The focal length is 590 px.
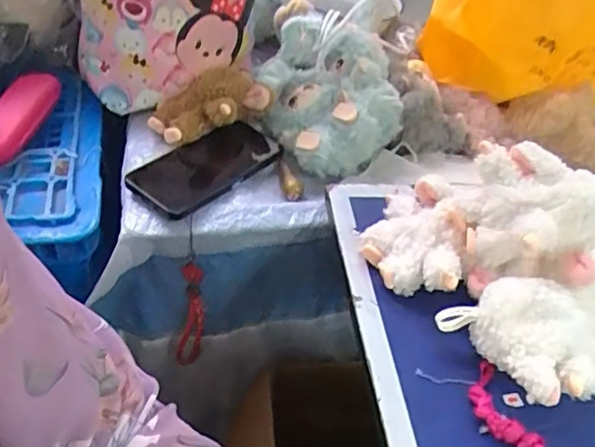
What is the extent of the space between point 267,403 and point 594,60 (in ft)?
1.881

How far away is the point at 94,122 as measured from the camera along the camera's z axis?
0.648 meters

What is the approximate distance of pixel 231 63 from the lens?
66.7cm

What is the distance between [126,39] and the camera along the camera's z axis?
0.610 metres

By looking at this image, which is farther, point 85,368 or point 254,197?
point 254,197

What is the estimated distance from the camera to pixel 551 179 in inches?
18.08

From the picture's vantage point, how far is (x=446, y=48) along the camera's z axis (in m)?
0.701

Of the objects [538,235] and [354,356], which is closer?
[538,235]

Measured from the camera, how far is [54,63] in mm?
682

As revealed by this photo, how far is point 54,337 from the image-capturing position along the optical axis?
281 millimetres

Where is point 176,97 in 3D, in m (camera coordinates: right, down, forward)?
(-0.133, -0.137, 0.639)

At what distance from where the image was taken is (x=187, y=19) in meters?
0.606

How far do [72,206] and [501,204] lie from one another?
386 millimetres

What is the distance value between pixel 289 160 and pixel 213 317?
7.47 inches

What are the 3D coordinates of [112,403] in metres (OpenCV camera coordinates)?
(-0.100, 0.098, 0.319)

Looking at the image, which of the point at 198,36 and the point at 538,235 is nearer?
the point at 538,235

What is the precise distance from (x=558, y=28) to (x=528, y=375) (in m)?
0.359

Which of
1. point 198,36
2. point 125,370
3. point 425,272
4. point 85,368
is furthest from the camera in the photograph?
point 198,36

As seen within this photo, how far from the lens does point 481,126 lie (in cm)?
66.6

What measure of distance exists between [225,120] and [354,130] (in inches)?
5.36

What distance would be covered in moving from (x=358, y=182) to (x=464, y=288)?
0.167m

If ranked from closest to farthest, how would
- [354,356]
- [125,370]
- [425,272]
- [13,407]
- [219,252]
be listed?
[13,407] → [125,370] → [425,272] → [219,252] → [354,356]

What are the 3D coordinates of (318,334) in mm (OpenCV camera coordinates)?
(25, 130, 685)
